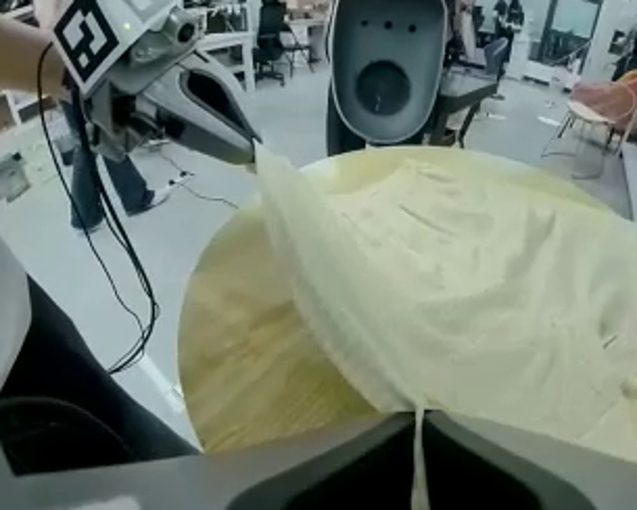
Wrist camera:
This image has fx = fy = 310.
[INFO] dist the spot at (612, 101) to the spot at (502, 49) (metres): 1.19
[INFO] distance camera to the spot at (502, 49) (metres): 2.37
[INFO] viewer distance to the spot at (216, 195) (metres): 1.99
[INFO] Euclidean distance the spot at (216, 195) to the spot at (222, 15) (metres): 2.92
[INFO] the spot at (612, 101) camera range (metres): 1.74
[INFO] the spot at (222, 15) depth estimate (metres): 3.40
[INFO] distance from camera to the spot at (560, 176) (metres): 1.85
